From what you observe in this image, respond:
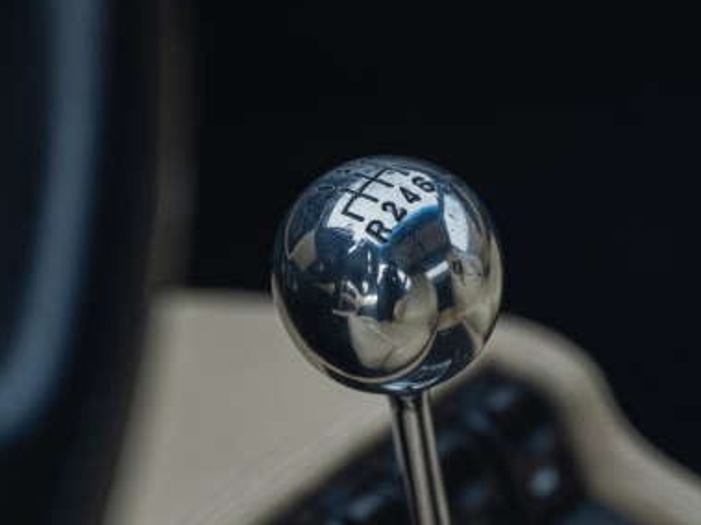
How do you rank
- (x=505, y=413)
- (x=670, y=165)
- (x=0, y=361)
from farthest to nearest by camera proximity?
(x=670, y=165), (x=505, y=413), (x=0, y=361)

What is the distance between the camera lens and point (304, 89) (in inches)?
67.9

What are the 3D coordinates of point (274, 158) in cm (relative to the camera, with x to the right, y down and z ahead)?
(-6, -8, 168)

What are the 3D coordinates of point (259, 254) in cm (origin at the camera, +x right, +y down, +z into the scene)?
(-7, -1, 161)

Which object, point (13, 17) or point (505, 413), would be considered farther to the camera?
point (505, 413)

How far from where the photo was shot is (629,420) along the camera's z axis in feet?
4.80

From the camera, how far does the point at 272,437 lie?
80 centimetres

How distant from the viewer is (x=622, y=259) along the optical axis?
1.58 m

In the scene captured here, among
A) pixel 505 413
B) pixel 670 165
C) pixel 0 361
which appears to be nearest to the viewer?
pixel 0 361

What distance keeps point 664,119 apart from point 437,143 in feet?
0.62

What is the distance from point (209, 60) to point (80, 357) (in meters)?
1.23

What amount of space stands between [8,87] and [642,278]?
107 cm

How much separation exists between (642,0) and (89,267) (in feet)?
4.29

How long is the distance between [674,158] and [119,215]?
3.90 feet

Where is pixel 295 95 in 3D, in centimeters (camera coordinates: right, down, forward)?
(-5, -14, 172)

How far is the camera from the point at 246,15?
171 centimetres

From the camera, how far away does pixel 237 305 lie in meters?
0.88

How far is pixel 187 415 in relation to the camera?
811 millimetres

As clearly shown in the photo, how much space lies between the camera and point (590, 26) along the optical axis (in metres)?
1.76

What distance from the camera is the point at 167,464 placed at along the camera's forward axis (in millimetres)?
786

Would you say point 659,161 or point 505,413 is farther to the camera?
point 659,161

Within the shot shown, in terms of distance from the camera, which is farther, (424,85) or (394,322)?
(424,85)

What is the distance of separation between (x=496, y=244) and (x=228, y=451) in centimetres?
27
